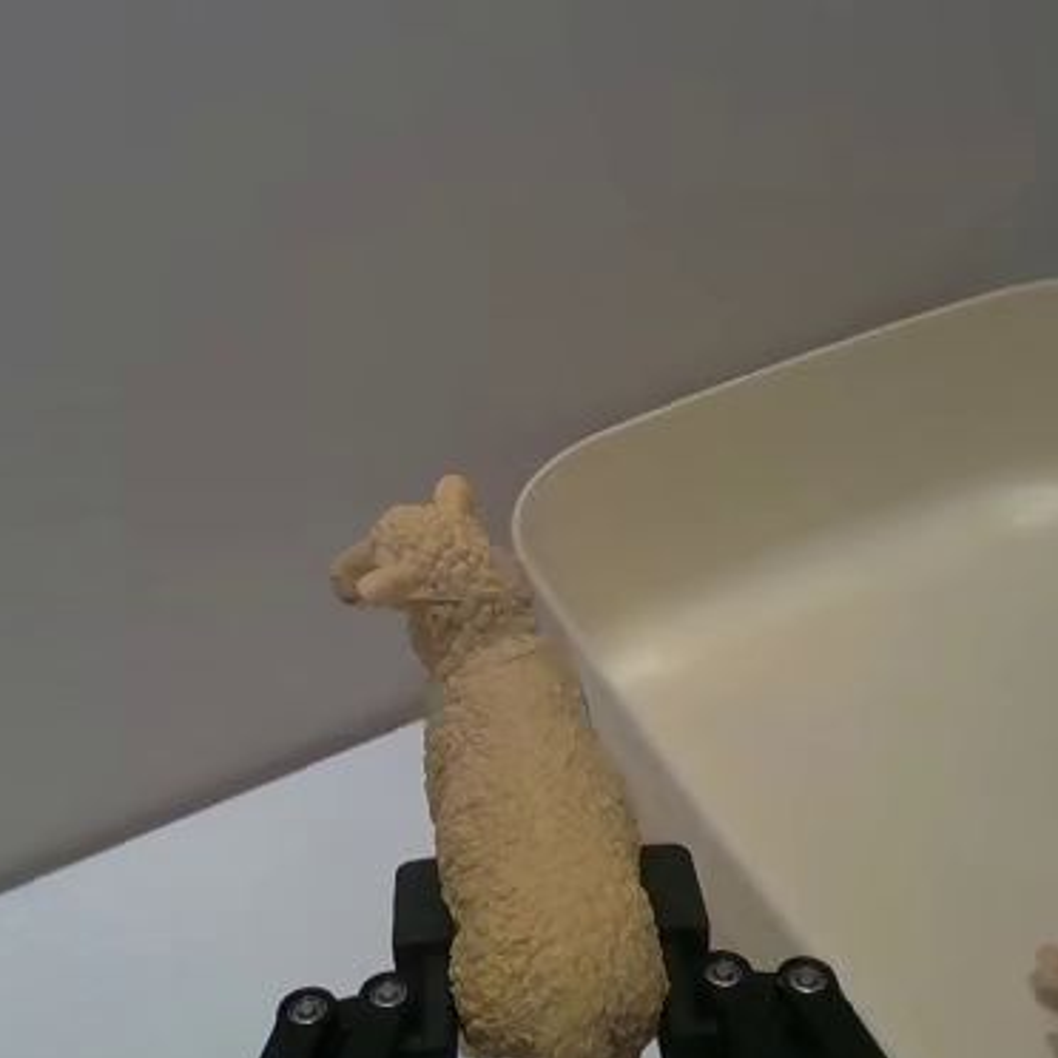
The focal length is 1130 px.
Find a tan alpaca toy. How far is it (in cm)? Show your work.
Location: (510, 800)
Endpoints: (432, 825), (615, 774)
Apparent span = √((615 − 432)² + (825 − 774)²) = 190 px
Actual span ≈ 2.8 cm
Depth = focal length × actual span ÷ apparent span = 1130 × 2.8 ÷ 190 = 16.7 cm
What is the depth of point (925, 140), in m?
0.340
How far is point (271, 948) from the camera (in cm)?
31.9
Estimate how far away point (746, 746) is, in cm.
34.7
